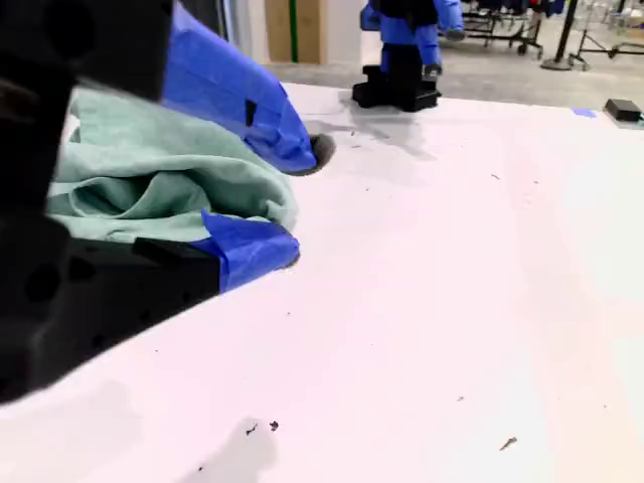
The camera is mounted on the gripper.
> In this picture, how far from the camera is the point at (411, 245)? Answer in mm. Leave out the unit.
135
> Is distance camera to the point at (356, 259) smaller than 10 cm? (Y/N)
N
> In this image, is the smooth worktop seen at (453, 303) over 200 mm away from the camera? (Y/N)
N
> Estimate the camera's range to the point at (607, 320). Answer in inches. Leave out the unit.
4.4
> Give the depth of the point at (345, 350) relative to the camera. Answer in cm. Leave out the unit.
10.3
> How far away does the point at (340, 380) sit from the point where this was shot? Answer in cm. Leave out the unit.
9.7
